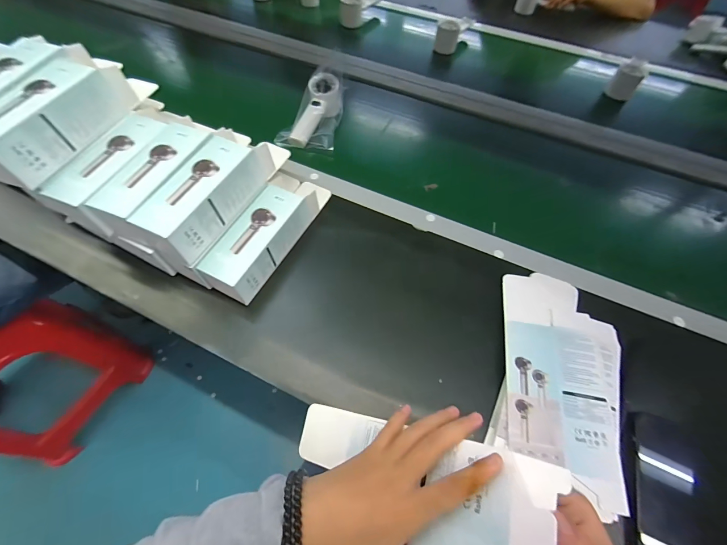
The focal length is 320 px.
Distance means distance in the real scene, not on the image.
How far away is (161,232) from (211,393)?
88.7cm

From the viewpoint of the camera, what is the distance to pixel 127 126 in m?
0.429

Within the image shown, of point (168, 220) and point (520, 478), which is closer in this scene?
point (520, 478)

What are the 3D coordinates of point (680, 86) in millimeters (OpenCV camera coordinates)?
(945, -555, 951)

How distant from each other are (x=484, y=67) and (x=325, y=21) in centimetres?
66.0

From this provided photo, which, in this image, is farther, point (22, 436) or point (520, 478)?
point (22, 436)

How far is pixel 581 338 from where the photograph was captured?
40.5 centimetres

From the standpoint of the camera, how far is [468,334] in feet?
1.416

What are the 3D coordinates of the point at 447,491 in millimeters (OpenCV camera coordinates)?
(58, 152, 220)

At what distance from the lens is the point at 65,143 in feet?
1.273

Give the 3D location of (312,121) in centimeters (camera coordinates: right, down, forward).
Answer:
(-9.7, -28.5, 60.2)

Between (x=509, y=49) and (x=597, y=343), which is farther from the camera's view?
(x=509, y=49)

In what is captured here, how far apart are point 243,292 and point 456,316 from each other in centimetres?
28.9

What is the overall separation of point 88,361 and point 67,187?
2.647 ft

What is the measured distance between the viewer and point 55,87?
0.377 metres

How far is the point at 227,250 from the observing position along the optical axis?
41.1cm

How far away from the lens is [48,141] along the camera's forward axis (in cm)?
37.3

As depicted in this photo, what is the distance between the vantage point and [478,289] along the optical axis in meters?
0.450

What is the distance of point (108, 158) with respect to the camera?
403mm

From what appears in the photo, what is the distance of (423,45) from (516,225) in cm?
97.2

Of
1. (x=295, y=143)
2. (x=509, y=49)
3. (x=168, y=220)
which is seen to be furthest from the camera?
(x=509, y=49)

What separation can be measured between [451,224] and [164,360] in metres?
1.105

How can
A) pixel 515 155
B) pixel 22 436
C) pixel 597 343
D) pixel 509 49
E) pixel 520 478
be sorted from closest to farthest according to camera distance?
pixel 520 478 < pixel 597 343 < pixel 22 436 < pixel 509 49 < pixel 515 155
